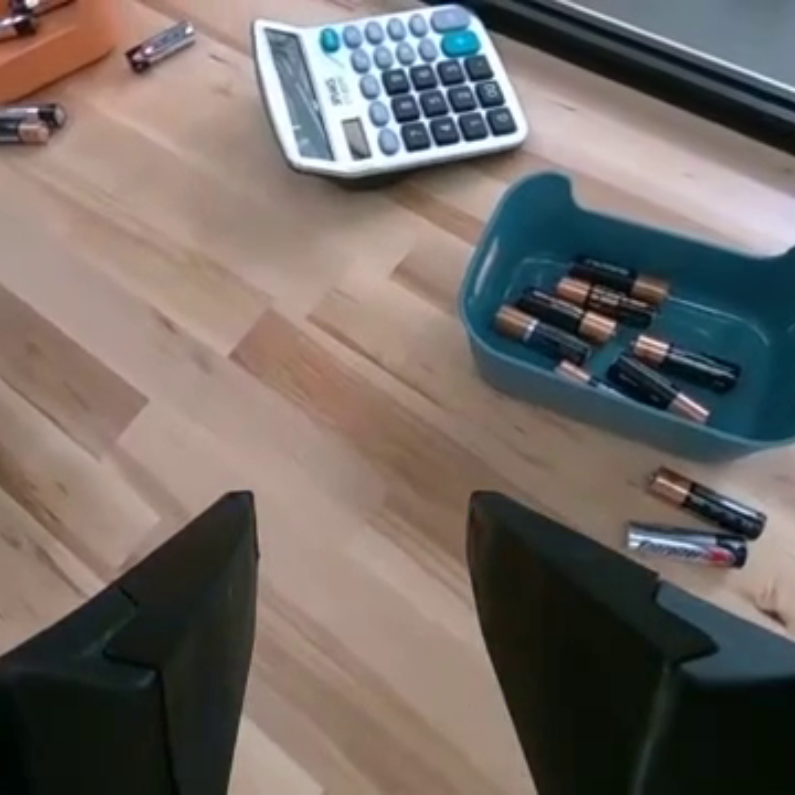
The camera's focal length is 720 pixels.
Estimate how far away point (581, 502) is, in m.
0.344
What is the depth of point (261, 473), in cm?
37.5
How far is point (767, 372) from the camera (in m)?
0.343
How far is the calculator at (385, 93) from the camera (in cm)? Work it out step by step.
True span ≈ 14.6 cm
Edge pixels: (266, 103), (508, 83)
Span in pixels = sqrt((508 - 266)^2 + (103 - 83)^2) = 243 px
Depth = focal length * true span / span in pixels = 720 * 14.6 / 243 = 43.3 cm
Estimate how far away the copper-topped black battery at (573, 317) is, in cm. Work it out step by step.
True span ≈ 4.8 cm
Edge pixels: (523, 297), (612, 334)
Span in pixels = sqrt((612 - 523)^2 + (334 - 297)^2) = 96 px
Depth = focal length * true span / span in pixels = 720 * 4.8 / 96 = 36.0 cm
